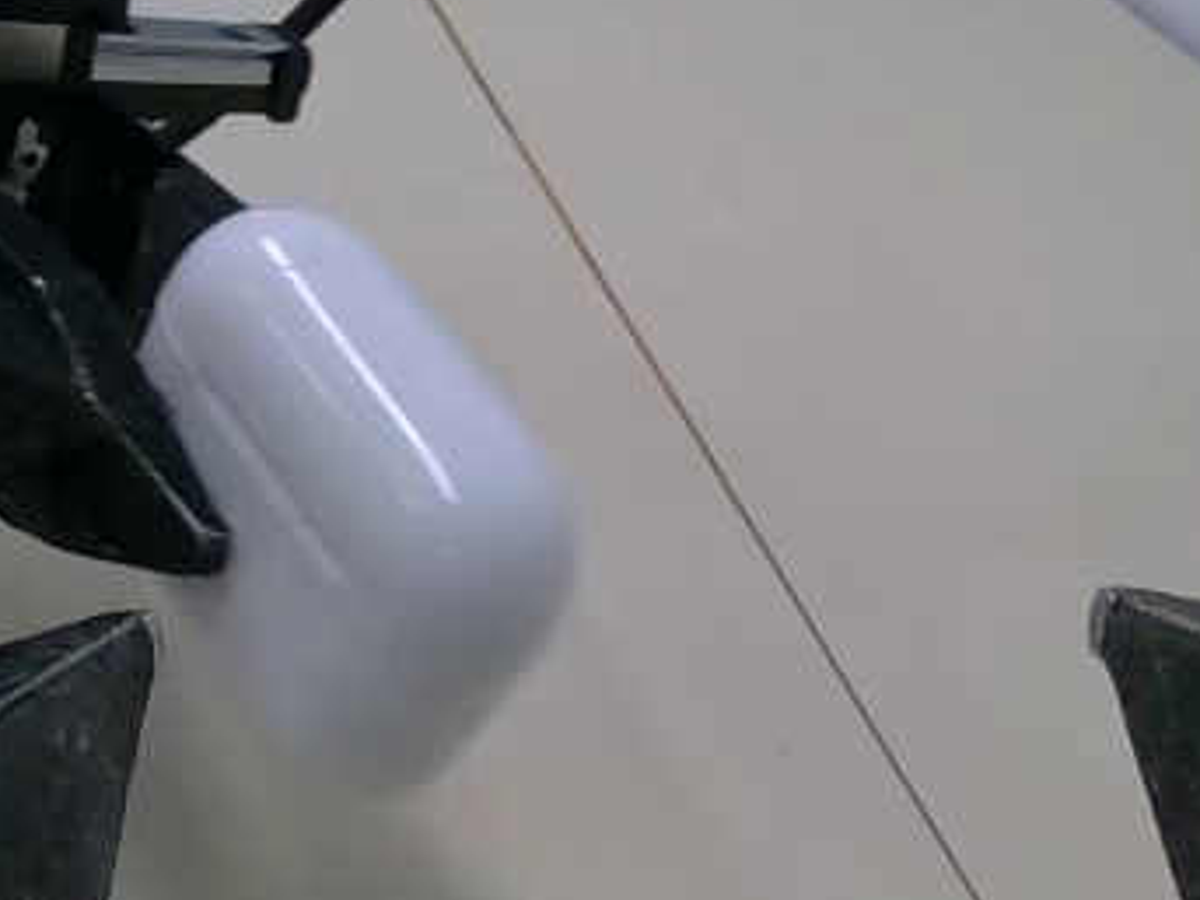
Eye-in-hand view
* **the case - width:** 2.9 centimeters
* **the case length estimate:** 5.0 centimeters
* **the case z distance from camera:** 11.2 centimeters
